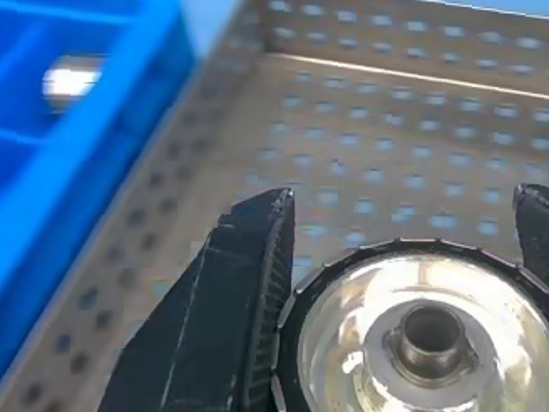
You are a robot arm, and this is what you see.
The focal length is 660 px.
Compute the depth of the spot at pixel (201, 131) in camera coordinates.
Answer: Roughly 274 mm from the viewpoint.
Compute the depth of the spot at pixel (22, 248) in camera coordinates.
Answer: Roughly 202 mm from the viewpoint.
Compute the depth of the spot at pixel (136, 159) in camera coordinates.
Answer: Roughly 253 mm from the viewpoint.
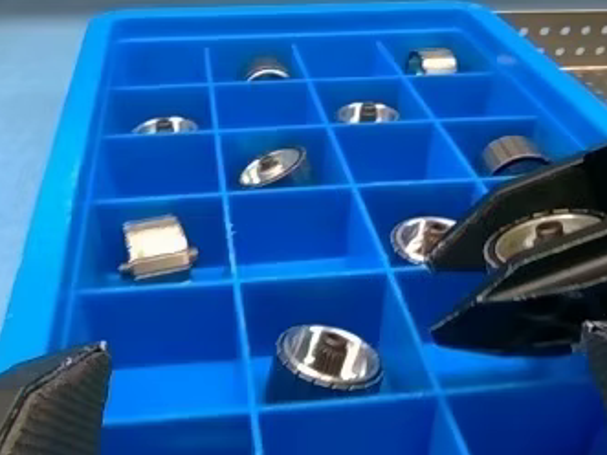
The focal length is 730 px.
Compute the depth of the spot at pixel (386, 210) in camera coordinates.
Answer: Roughly 289 mm from the viewpoint.
Compute the depth of the spot at pixel (41, 321) in camera coordinates.
Answer: Roughly 187 mm from the viewpoint.
Compute the depth of the spot at pixel (606, 270) in camera coordinates.
Answer: Roughly 164 mm from the viewpoint.
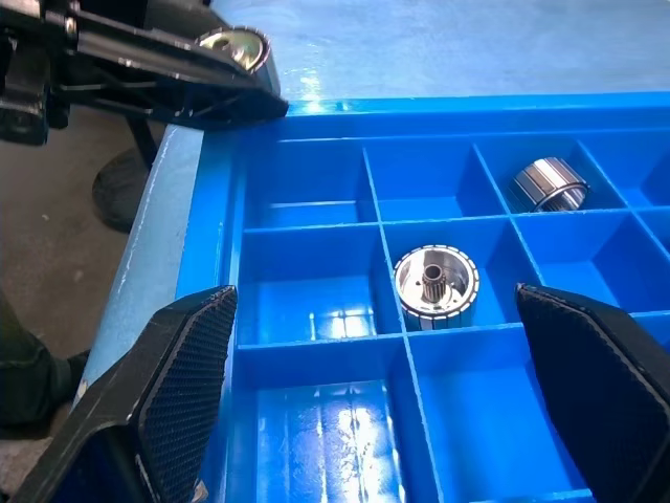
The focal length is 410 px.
Compute the depth of the spot at pixel (322, 305) in camera coordinates.
Answer: Roughly 191 mm from the viewpoint.
Compute the depth of the spot at pixel (338, 463) in camera coordinates.
Answer: Roughly 150 mm from the viewpoint.
Compute the depth of the spot at pixel (414, 140) in camera coordinates.
Answer: Roughly 198 mm from the viewpoint.
